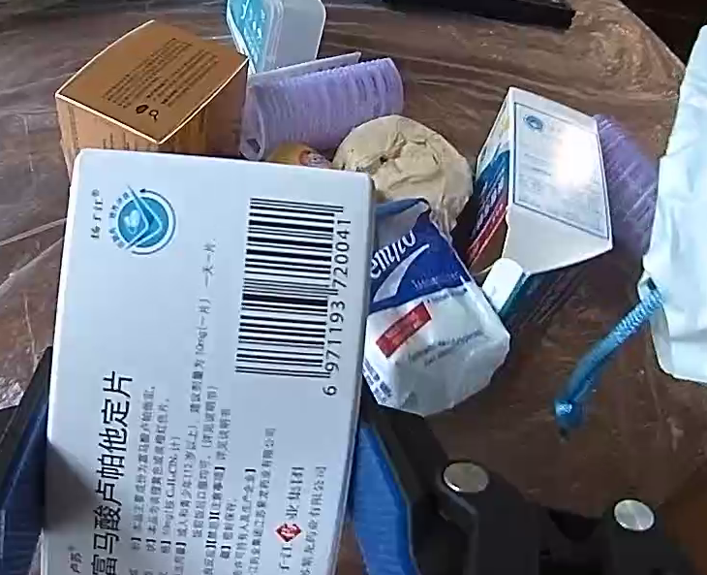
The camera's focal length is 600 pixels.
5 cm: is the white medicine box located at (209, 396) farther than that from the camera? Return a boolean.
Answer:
True
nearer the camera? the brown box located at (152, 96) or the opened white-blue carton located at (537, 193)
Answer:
The brown box
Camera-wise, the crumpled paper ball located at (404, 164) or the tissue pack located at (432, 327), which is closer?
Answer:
The tissue pack
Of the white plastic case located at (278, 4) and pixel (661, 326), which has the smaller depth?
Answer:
Pixel (661, 326)
